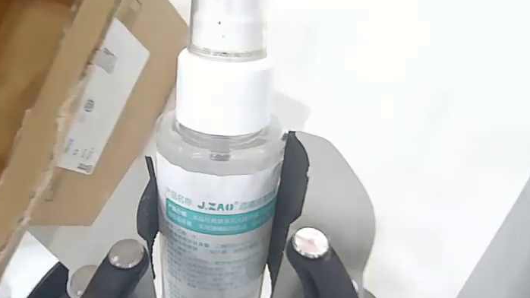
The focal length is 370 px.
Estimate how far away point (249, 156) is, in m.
0.096
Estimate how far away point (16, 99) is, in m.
0.478
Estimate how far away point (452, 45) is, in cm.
32.3
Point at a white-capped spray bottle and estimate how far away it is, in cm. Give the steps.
Position in the image: (220, 141)
Opposite edges: (156, 146), (282, 146)
Size in the image = 282 - 156 = 126 px
Physical size: about 3.4 cm
Depth = focal length * physical size / size in the image = 370 * 3.4 / 126 = 10.0 cm
